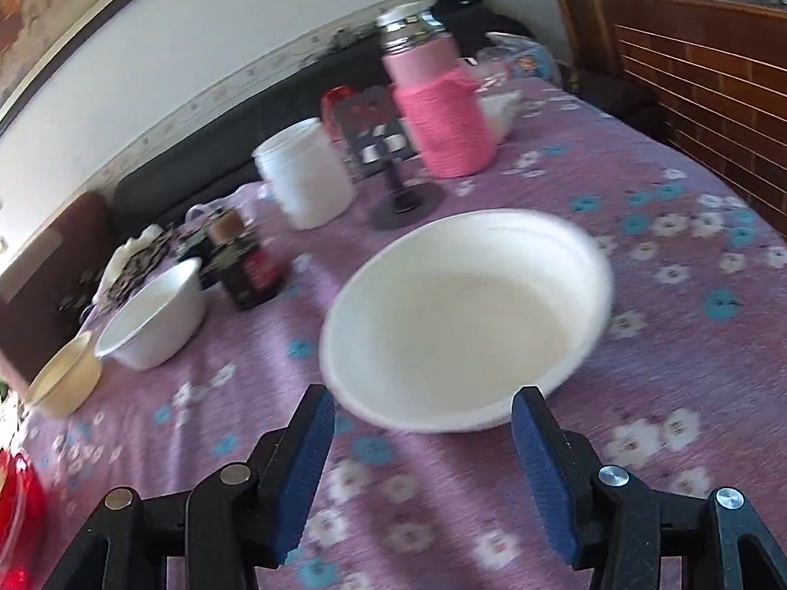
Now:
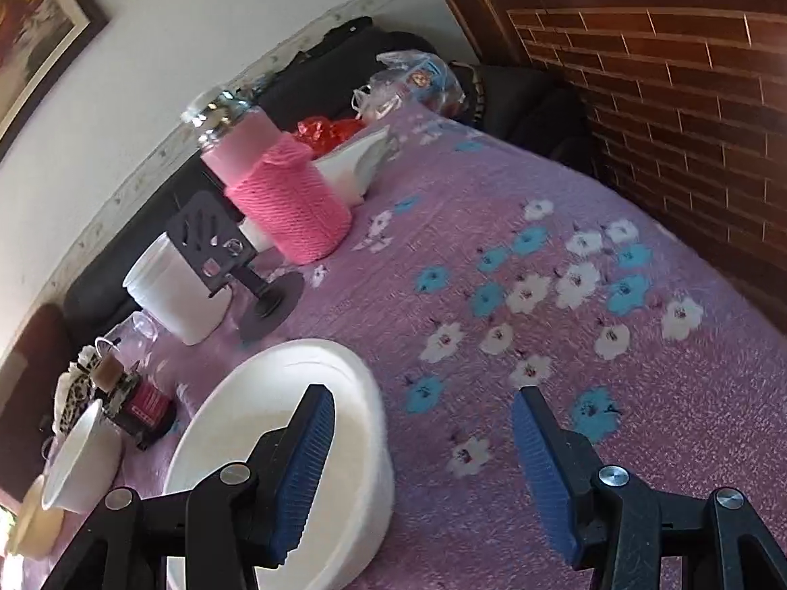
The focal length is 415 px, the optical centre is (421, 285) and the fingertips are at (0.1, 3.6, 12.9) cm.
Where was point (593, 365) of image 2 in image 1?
[719, 275]
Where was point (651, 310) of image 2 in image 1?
[759, 248]
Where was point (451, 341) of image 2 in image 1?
[607, 247]
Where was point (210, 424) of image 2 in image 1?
[385, 272]
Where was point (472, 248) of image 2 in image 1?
[621, 189]
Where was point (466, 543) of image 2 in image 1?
[631, 381]
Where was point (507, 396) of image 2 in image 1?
[654, 287]
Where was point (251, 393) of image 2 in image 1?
[437, 248]
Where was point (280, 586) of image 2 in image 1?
[434, 402]
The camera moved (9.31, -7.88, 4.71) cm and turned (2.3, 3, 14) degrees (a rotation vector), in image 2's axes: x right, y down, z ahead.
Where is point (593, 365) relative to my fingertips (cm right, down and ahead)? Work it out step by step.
Match in image 1: (719, 275)
Lens distortion: too large to triangulate
Depth ≈ 17.8 cm
Right of the camera ≈ 7.9 cm
Down from the camera ≈ 3.7 cm
Offset = (right, down, depth) − fingertips = (7.9, 3.7, 17.8) − (0.1, 3.6, 12.9) = (7.8, 0.1, 4.9) cm
If I closed now, would that point be between the fingertips? no
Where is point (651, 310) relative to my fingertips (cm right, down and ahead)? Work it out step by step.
Match in image 1: (759, 248)
Lens distortion: too large to triangulate
Depth ≈ 17.6 cm
Right of the camera ≈ 11.0 cm
Down from the camera ≈ 1.2 cm
Offset = (right, down, depth) − fingertips = (11.0, 1.2, 17.6) − (0.1, 3.6, 12.9) = (10.9, -2.4, 4.7) cm
If I closed now, would that point be between the fingertips? no
